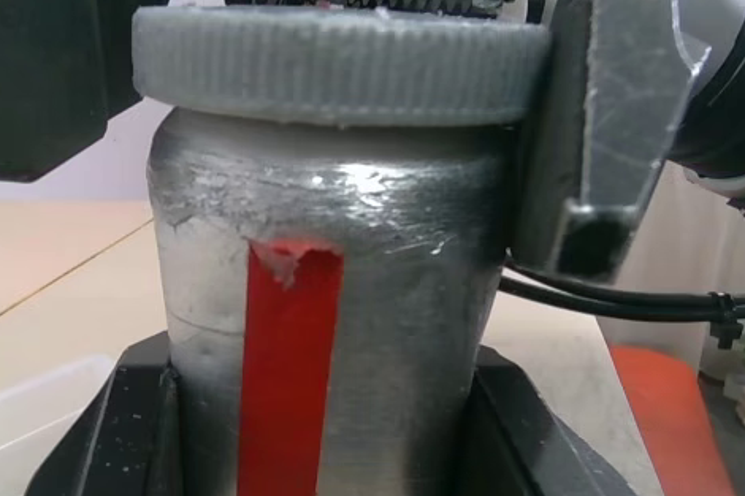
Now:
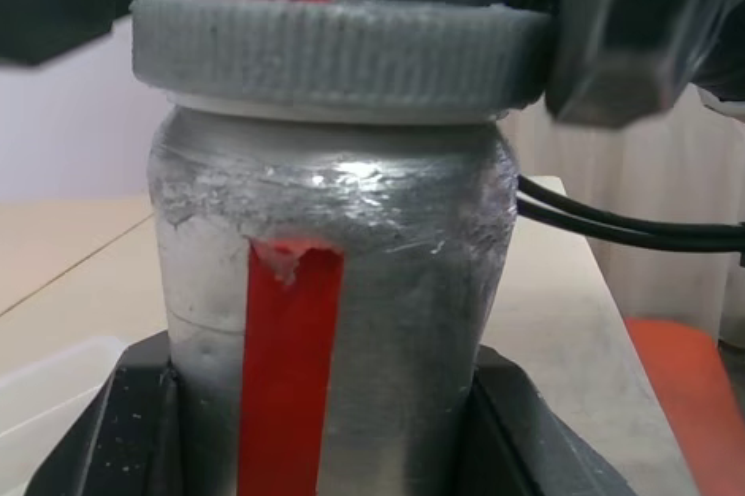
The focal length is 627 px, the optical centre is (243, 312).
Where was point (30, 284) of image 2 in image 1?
[23, 289]
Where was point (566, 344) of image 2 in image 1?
[556, 385]
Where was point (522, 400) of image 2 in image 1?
on the gripper
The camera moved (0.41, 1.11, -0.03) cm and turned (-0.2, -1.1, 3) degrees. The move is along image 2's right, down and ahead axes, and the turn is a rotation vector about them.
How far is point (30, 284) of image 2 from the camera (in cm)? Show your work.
In image 1: (23, 289)
Lens distortion: small
With the camera's turn undone = (23, 289) rotated by (0.2, 1.1, -3) degrees = (35, 298)
Shift in y = 298 - 284 = 14 px
Pixels from centre = 298 - 312 = -14 px
Depth = (focal length · move down - pixels from centre · move ahead) / shift = (627 · 1.11 - (-14) · (-0.03)) / 14 = (695.97 - 0.42) / 14 = 695.55 / 14 = 49.7 cm
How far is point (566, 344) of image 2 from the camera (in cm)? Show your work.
In image 1: (556, 385)
Lens distortion: small
With the camera's turn undone = (556, 385) rotated by (0.2, 1.1, -3) degrees = (574, 367)
Shift in y = 367 - 344 = 23 px
Pixels from centre = 367 - 312 = 55 px
Depth = (focal length · move down - pixels from centre · move ahead) / shift = (627 · 1.11 - 55 · (-0.03)) / 23 = (695.97 - (-1.65)) / 23 = 697.62 / 23 = 30.3 cm
